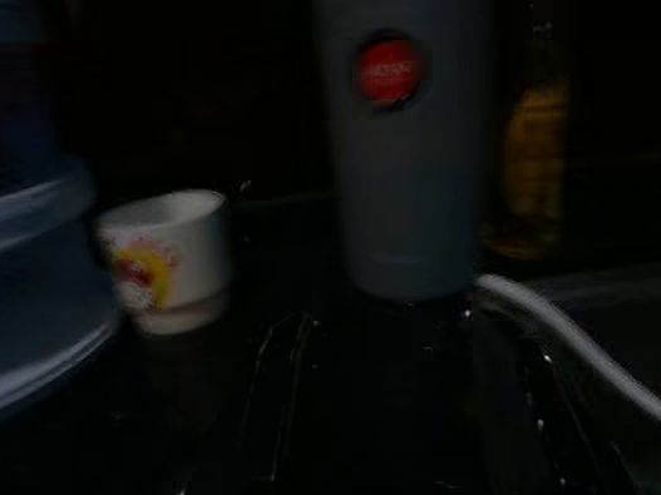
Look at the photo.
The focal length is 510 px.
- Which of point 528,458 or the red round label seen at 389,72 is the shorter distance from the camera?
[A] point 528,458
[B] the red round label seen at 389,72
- [A] point 528,458
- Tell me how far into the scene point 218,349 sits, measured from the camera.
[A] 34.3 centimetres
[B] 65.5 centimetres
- [A] 34.3 centimetres
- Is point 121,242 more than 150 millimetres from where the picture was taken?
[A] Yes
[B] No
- [A] Yes
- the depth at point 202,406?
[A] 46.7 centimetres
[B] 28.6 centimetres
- [B] 28.6 centimetres
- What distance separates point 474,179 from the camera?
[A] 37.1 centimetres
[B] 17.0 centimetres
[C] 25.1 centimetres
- [A] 37.1 centimetres
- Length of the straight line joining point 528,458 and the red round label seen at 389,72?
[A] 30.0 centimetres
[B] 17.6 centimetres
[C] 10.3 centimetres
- [A] 30.0 centimetres
